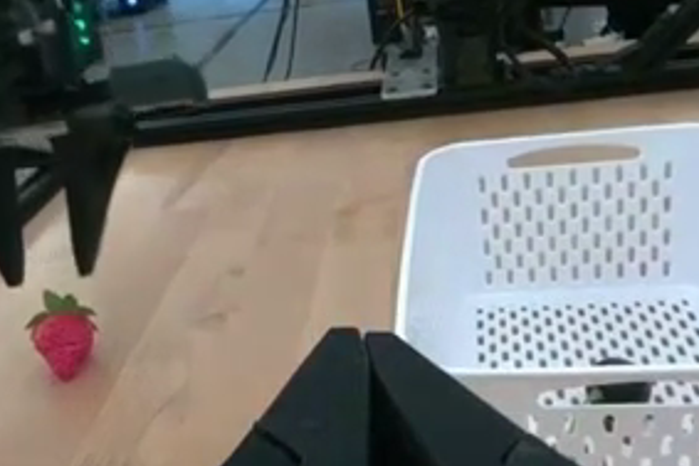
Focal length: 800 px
open gripper how much for the red strawberry, in centimeters? No need to be exact.
3
